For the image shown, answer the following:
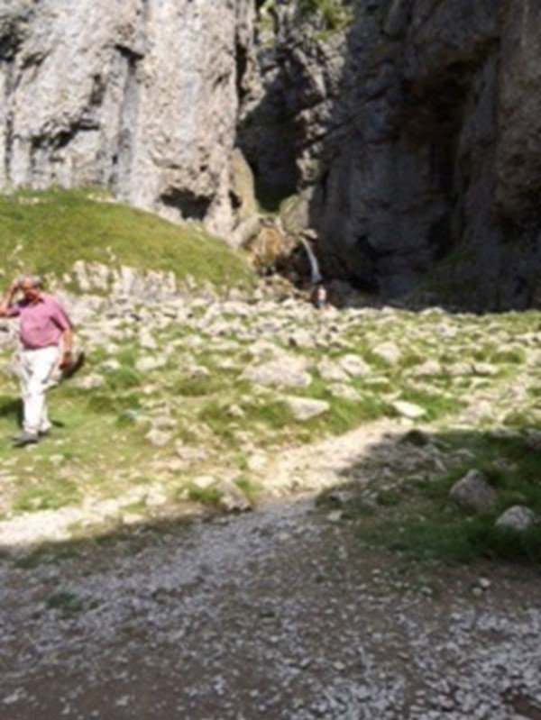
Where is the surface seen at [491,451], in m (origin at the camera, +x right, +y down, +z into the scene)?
(3.42, 1.41, 11.05)

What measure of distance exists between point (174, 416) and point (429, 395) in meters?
5.11

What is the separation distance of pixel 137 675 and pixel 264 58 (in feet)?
209

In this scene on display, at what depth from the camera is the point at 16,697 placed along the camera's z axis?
5.23 meters

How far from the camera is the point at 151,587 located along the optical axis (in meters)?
7.04

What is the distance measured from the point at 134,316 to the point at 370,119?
32.2 metres

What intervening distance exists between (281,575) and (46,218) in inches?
1184

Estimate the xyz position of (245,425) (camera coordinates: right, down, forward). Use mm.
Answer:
(-415, 1101, 11953)

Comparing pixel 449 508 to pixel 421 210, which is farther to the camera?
pixel 421 210

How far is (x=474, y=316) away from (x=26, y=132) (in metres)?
25.9

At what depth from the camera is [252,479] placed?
10234 mm

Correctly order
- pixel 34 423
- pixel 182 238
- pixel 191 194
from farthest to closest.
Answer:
1. pixel 191 194
2. pixel 182 238
3. pixel 34 423

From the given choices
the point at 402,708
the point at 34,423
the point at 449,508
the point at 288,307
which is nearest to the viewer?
the point at 402,708

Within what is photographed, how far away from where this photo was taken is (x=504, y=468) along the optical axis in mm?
10250

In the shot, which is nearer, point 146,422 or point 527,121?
point 146,422

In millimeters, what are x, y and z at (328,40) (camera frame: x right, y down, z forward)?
(4362, -24008, 53594)

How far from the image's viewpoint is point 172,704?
5.14 meters

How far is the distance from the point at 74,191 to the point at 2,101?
565 cm

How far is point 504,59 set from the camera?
34.4 m

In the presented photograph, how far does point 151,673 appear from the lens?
18.1ft

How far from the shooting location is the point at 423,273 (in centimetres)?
4747

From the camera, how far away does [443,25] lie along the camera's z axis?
1578 inches
